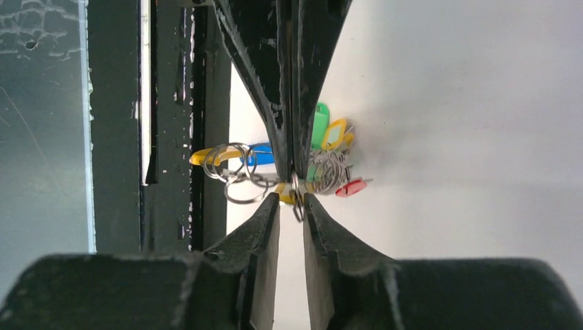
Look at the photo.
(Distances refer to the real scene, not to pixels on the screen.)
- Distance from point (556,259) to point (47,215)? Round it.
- I'd say 0.57 metres.
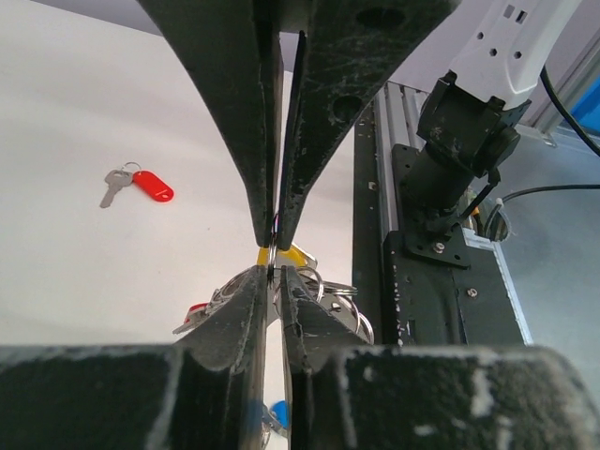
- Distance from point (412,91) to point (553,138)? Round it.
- I'd say 0.26 metres.
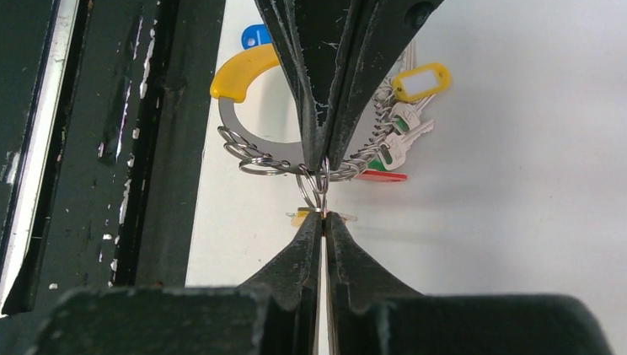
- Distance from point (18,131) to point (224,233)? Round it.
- I'd say 0.13 metres.
